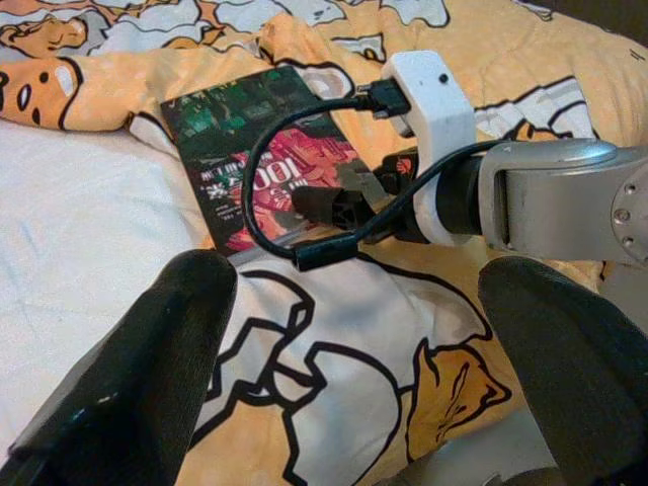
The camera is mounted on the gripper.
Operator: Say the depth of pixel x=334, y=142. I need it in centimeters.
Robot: I'd say 35.8 cm.
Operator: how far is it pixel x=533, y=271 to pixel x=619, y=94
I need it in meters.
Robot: Estimated: 0.555 m.
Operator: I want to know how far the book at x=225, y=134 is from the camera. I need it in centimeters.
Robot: Close to 36.6 cm.
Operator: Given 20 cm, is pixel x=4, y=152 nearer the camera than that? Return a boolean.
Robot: False
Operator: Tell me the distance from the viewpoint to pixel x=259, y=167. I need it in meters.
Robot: Depth: 0.344 m.
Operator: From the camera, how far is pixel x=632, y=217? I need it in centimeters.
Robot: Somewhere near 16.9 cm.
